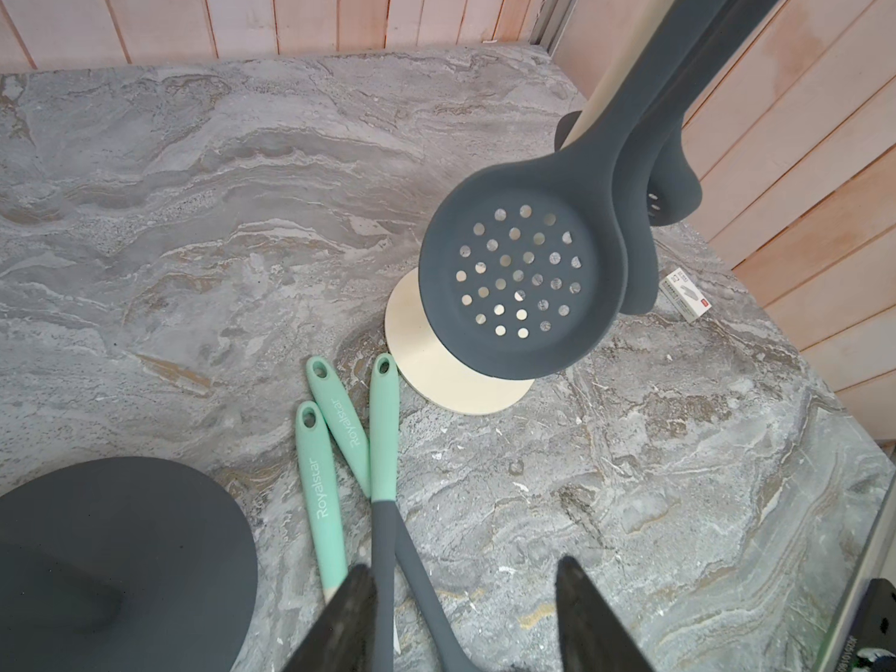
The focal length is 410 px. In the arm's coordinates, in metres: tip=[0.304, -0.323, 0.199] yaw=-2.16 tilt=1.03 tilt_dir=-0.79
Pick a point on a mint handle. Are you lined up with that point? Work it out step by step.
Mint handle: pixel (326, 386)
Spot straight below the gripper: (373, 593)
Gap right in the picture ≈ -0.046 m
Gap up in the picture ≈ 0.116 m
Picture right, in the arm's axes = (cos(yaw), sin(yaw)) = (cos(-2.16), sin(-2.16)) = (-0.556, -0.831)
Picture up, in the arm's axes = (-sin(yaw), cos(yaw)) = (0.831, -0.556)
Move = gap right * picture right + gap up * picture up = -0.046 * (-0.556, -0.831) + 0.116 * (0.831, -0.556) = (0.122, -0.026) m
Target = tip + move = (0.304, -0.323) + (0.122, -0.026) = (0.426, -0.349) m
Length of the move = sqrt(0.122^2 + (-0.026)^2) = 0.125 m
Lined up (within 0.02 m)? 0.125 >= 0.02, so no
